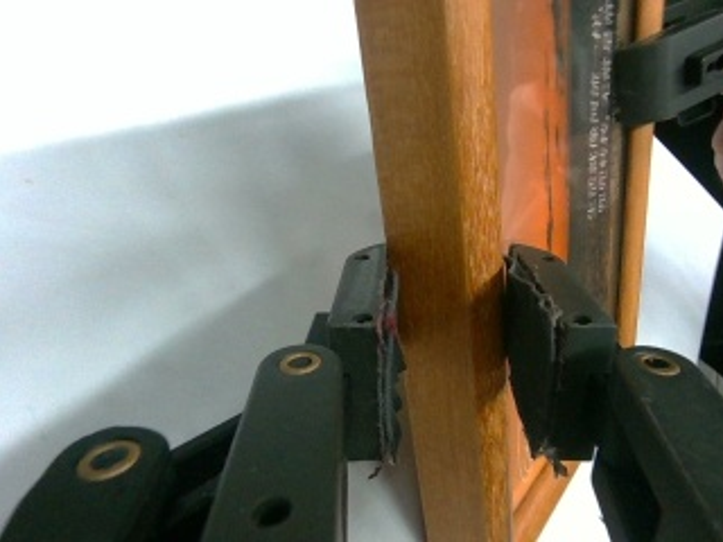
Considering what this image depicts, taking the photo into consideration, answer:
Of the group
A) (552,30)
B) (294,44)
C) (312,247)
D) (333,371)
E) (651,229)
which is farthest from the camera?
(651,229)

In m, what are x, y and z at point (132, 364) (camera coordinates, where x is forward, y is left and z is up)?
(0.133, 0.059, -0.024)

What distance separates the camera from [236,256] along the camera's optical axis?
6.47 inches

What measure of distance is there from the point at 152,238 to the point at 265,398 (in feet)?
0.352

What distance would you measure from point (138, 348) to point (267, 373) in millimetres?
81

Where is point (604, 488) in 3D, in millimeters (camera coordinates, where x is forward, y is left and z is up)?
(69, -36, -32)

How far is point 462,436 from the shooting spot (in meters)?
0.095

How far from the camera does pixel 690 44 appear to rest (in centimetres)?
13.4

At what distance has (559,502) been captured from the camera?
0.171 m

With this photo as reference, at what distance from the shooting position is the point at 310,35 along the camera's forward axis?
0.257m

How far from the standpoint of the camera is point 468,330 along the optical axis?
0.088 m

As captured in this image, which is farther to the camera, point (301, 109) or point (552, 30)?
point (301, 109)

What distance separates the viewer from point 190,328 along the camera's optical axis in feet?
0.475

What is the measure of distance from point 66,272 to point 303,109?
12.3 centimetres

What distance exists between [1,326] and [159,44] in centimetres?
12.8

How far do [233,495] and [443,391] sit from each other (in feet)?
0.176

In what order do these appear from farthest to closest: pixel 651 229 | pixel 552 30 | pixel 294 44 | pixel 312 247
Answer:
1. pixel 651 229
2. pixel 294 44
3. pixel 312 247
4. pixel 552 30

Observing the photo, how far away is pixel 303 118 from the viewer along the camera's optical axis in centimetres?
21.8

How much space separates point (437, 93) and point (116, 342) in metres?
0.105

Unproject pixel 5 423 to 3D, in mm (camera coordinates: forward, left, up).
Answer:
(114, 78, -34)

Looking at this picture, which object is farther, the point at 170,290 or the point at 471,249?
the point at 170,290

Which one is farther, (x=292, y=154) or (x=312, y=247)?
(x=292, y=154)

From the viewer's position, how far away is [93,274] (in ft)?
0.461
